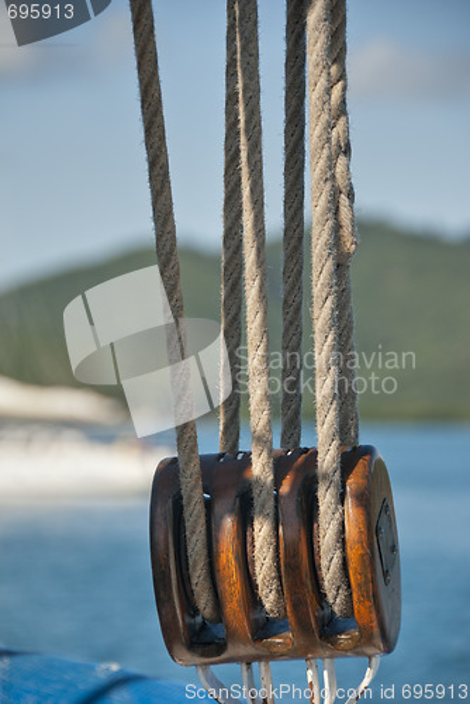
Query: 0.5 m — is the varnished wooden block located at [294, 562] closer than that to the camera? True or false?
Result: False.
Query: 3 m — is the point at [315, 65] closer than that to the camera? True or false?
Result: True.
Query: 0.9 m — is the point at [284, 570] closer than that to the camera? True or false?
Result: False.
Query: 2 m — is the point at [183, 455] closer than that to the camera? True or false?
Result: True.
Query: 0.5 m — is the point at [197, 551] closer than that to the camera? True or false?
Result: False.
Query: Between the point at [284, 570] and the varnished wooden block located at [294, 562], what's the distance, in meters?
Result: ~0.010 m.
